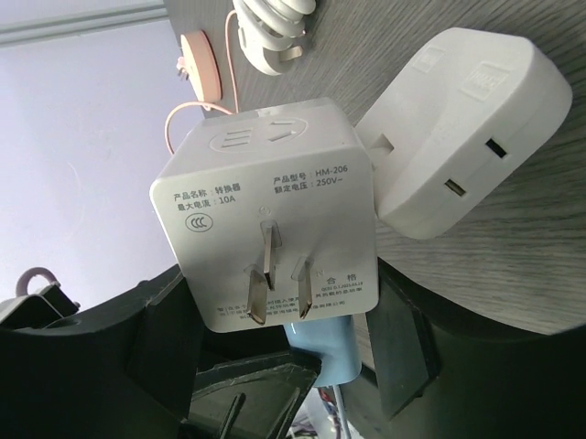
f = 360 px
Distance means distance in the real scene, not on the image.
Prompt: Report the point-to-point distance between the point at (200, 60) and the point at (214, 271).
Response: I'd say 18.1 in.

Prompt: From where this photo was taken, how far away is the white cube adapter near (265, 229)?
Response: Depth: 3.9 in.

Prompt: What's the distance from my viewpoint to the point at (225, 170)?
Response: About 3.6 in.

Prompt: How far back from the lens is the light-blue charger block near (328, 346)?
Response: 5.2 in from the camera.

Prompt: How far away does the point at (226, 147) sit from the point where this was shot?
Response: Maybe 4.2 in.

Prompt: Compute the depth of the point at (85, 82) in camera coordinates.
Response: Around 29.9 in.

